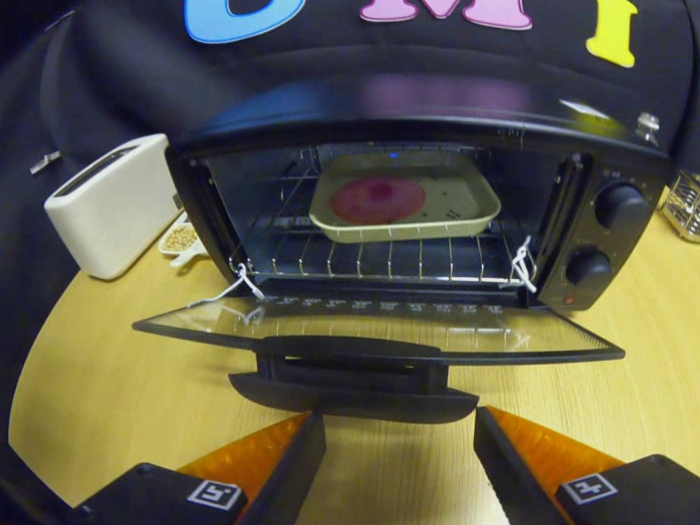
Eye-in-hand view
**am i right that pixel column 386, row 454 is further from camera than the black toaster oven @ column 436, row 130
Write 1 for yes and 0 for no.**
1

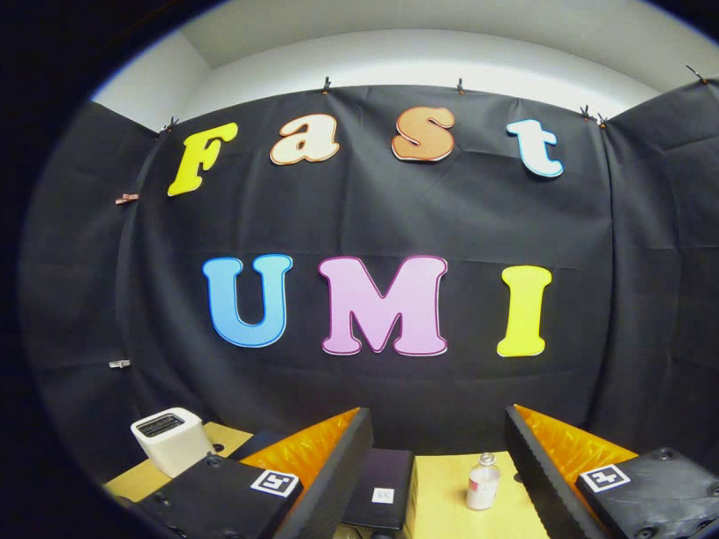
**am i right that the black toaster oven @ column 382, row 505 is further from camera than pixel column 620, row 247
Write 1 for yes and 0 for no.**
0

